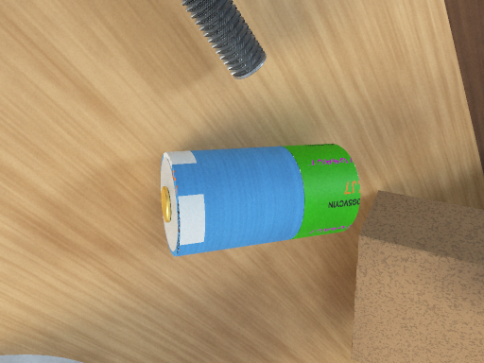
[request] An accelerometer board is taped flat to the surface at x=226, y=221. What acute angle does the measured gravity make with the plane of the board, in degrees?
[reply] 81
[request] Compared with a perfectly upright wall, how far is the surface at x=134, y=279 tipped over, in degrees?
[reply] 90
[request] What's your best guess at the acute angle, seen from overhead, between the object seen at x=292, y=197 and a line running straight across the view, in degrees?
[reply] 6
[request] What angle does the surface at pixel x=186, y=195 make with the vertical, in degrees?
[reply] 50
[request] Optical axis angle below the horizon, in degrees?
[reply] 54
